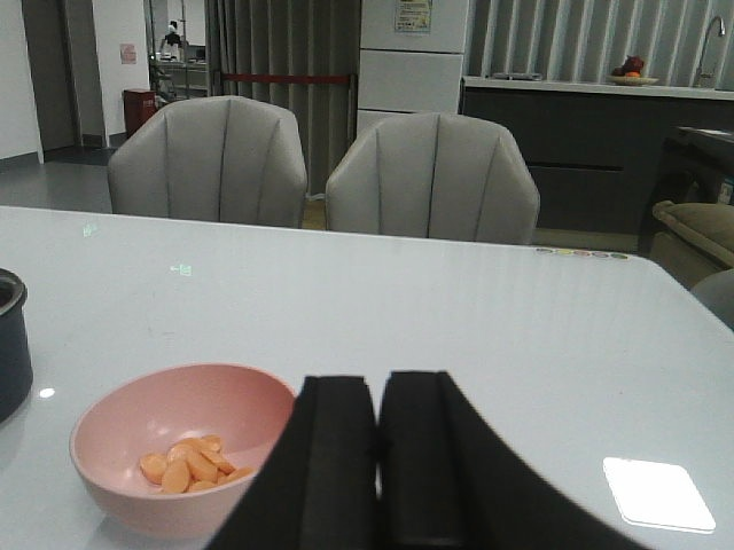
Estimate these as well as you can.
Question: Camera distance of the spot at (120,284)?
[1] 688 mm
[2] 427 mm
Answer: [1] 688 mm

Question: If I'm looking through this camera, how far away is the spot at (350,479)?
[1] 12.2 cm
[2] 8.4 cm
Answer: [2] 8.4 cm

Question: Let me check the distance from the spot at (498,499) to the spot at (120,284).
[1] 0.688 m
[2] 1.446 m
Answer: [1] 0.688 m

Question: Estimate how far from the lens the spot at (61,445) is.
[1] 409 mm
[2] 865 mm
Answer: [1] 409 mm

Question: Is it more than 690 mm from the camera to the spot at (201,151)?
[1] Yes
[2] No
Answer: [1] Yes

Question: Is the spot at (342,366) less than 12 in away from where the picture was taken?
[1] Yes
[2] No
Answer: [2] No

